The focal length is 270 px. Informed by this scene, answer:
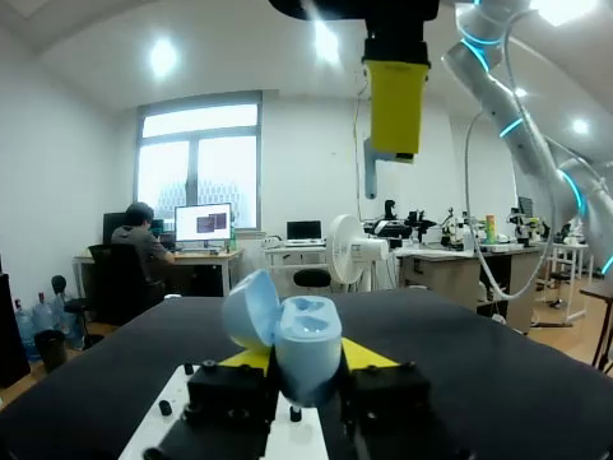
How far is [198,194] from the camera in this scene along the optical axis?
2.831 meters

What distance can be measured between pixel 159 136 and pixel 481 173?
13.238 ft

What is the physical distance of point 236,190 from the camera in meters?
2.841

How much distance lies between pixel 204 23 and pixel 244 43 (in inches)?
16.54

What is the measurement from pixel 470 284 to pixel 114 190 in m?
3.562

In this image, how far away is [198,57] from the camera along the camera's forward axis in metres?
1.915

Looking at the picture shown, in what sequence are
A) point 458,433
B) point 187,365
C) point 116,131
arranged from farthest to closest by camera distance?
point 116,131 > point 187,365 > point 458,433

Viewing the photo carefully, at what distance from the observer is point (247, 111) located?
2.847 metres

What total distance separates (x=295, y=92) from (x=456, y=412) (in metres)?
3.093

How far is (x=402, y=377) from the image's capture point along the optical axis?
0.237 ft

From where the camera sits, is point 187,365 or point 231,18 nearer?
point 187,365

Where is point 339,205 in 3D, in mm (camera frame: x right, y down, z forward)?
(344, -253, 2776)

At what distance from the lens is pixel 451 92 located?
7.991 ft

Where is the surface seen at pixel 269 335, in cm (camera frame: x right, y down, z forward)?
(-1.5, 4.2, 9.9)

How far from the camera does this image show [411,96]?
0.303ft

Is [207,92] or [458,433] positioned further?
[207,92]

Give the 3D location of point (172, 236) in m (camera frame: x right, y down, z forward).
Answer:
(-1.280, 0.052, 2.345)

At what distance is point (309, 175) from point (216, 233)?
1.133 m

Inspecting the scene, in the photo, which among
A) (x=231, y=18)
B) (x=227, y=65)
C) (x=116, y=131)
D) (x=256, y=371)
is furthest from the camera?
(x=116, y=131)

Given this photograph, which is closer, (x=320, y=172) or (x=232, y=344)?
(x=232, y=344)

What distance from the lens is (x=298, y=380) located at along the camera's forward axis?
0.289ft

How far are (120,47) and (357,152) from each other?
260.4cm

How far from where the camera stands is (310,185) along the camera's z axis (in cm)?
277.5
